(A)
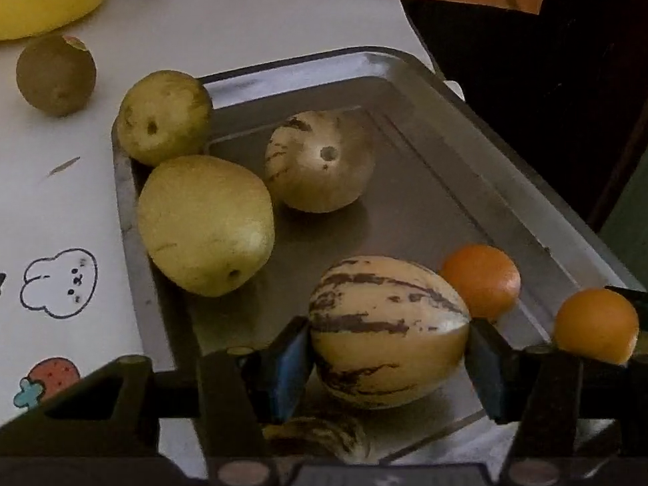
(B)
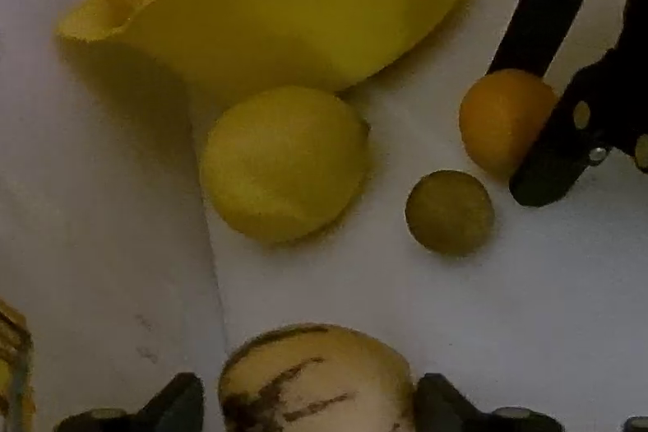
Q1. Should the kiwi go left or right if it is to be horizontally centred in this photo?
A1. Left

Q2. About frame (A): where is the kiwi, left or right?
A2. Left

